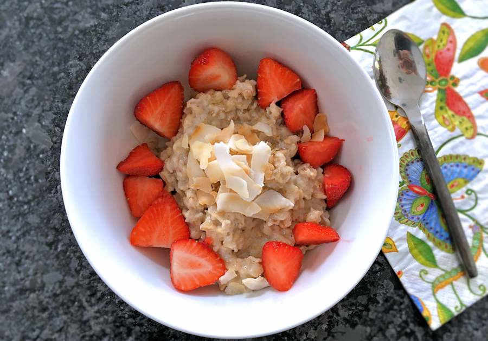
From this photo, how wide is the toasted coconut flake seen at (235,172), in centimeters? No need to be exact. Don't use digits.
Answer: one centimetre
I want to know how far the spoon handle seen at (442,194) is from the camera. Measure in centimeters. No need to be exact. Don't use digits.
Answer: forty centimetres
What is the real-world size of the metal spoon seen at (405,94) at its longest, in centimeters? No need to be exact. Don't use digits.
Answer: fourteen centimetres
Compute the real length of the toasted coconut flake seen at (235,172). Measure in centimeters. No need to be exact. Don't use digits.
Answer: three centimetres
